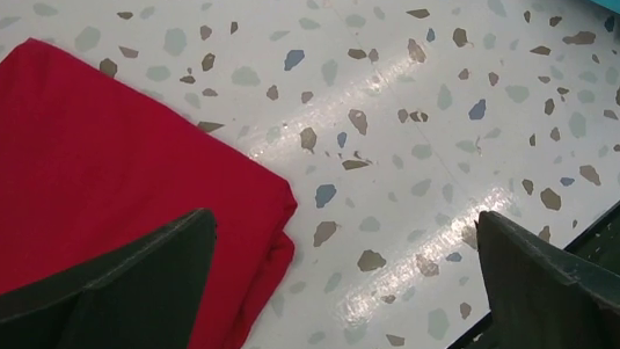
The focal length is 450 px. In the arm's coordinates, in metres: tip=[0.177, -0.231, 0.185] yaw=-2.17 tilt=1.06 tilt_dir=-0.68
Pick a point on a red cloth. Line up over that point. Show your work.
Red cloth: at (97, 166)
Spot straight below the gripper: (321, 232)
Error right in the image ~ -0.144 m
Error up in the image ~ 0.041 m
Image right, in the arm's axes = (cos(yaw), sin(yaw)) = (cos(-2.17), sin(-2.17)) = (-0.564, -0.826)
Image up, in the arm's axes = (-sin(yaw), cos(yaw)) = (0.826, -0.564)
Move = error right * image right + error up * image up = -0.144 * (-0.564, -0.826) + 0.041 * (0.826, -0.564) = (0.115, 0.096) m
New position = tip + move = (0.177, -0.231) + (0.115, 0.096) = (0.292, -0.135) m
Distance to move = sqrt(0.115**2 + 0.096**2) = 0.150 m
Lined up to begin with (within 0.02 m)? 0.150 >= 0.02, so no
